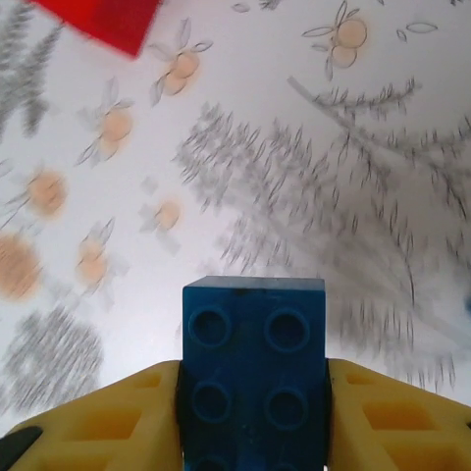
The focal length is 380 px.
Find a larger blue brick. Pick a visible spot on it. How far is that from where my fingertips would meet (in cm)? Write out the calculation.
Where the fingertips would meet: pixel (253, 381), depth ≈ 9.3 cm
Larger blue brick: pixel (252, 385), depth ≈ 8.2 cm
Forward = object depth - fingertip depth = 8.2 - 9.3 = -1.1 cm
Right of the fingertips ≈ 0.0 cm
Down from the fingertips ≈ -0.3 cm
Total distance = √(forward² + right² + down²) = √((-1.1)² + 0.0² + (-0.3)²) = 1.1 cm
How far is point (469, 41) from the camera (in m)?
0.122
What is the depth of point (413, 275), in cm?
13.2
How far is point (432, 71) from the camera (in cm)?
12.5
